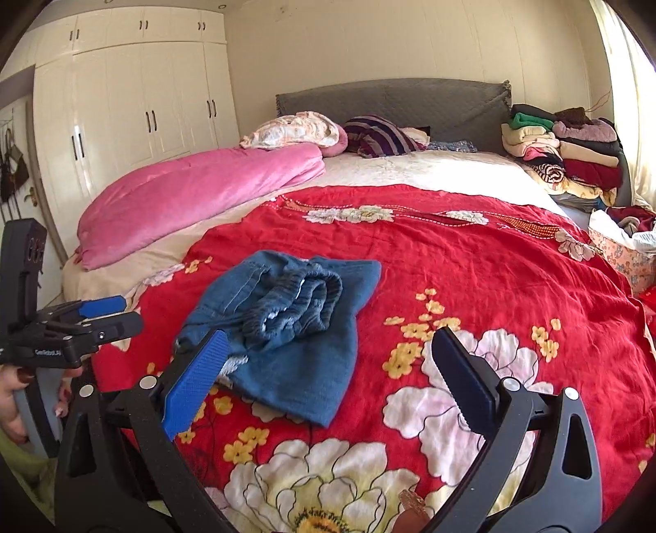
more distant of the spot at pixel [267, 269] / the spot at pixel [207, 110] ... the spot at pixel [207, 110]
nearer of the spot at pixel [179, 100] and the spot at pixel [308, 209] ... the spot at pixel [308, 209]
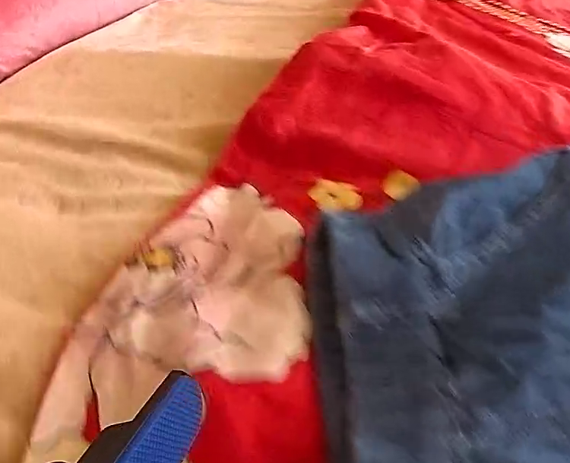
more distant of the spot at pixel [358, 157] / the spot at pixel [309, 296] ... the spot at pixel [358, 157]
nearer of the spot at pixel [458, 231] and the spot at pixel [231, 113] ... the spot at pixel [458, 231]
